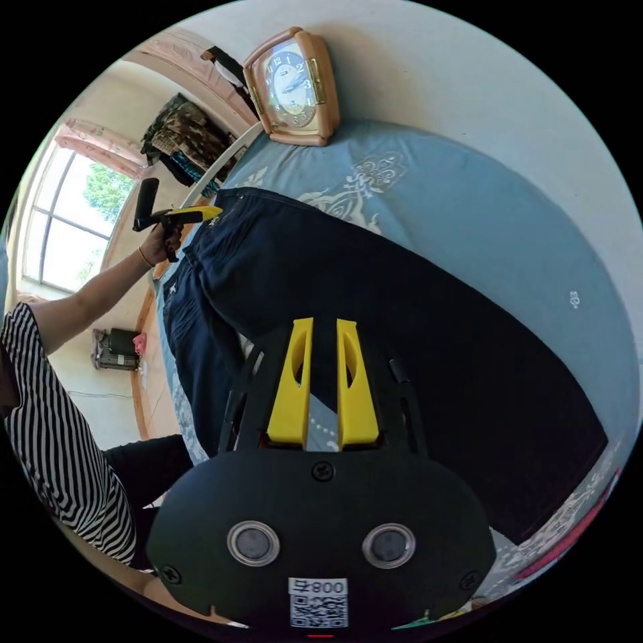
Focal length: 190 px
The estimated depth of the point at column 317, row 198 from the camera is 25.5cm.
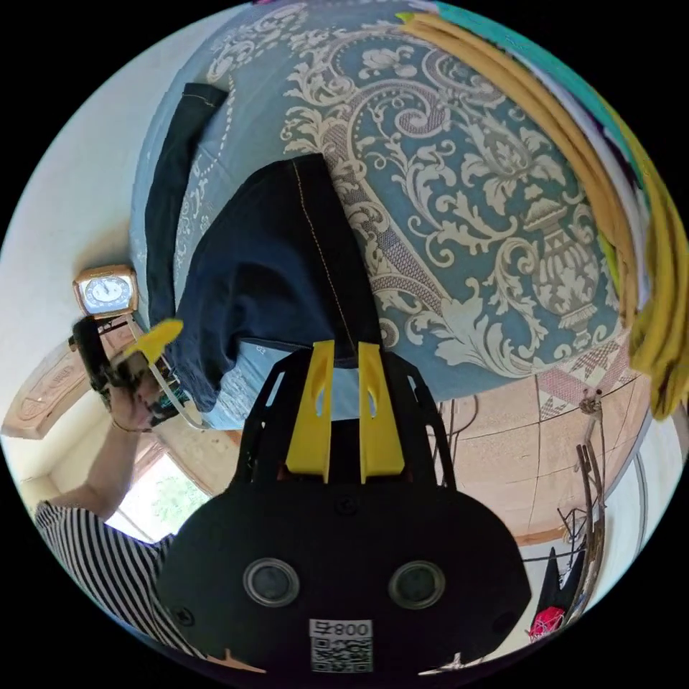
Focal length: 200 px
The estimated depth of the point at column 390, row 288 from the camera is 14.0cm.
